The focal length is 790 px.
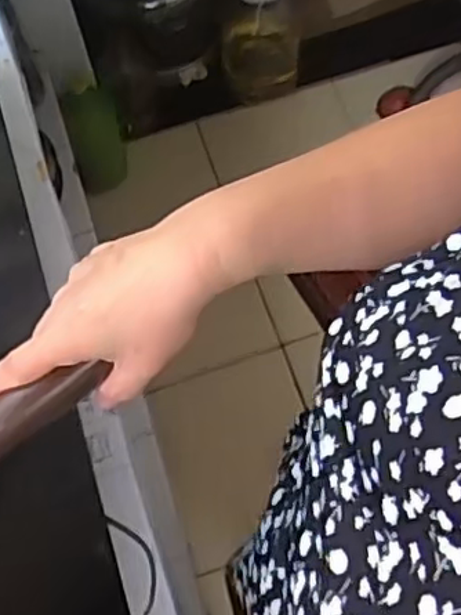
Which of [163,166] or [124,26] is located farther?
[163,166]

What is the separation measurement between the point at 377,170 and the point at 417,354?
12.1cm

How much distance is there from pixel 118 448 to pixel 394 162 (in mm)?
376

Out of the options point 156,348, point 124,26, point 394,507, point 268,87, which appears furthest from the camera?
point 268,87

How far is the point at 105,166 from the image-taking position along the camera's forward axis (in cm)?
154.3

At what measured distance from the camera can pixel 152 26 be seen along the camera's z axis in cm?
134.7

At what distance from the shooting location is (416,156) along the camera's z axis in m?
0.40

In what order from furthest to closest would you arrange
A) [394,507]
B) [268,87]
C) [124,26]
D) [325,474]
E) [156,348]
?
[268,87] > [124,26] > [156,348] > [325,474] > [394,507]

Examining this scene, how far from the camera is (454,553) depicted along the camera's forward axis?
0.28 m

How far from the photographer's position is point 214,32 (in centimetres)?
145.5

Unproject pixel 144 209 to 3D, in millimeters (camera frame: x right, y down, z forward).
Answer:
(-185, -211, 1684)

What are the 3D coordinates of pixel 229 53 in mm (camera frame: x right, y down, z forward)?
(-1, -504, 1518)

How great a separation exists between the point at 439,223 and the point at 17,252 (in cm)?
199.2

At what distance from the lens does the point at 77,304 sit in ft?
1.35

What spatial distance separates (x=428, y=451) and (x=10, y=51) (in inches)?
27.48

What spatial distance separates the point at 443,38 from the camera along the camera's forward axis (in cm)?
161.2

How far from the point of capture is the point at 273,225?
0.40 metres

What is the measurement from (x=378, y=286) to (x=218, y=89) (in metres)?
1.26

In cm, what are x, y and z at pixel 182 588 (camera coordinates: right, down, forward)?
(-5.5, 31.9, 97.2)

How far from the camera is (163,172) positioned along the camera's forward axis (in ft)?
5.41

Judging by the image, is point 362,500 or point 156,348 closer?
point 362,500

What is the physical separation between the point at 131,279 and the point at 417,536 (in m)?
0.18

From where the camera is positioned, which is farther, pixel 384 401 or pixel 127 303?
pixel 127 303
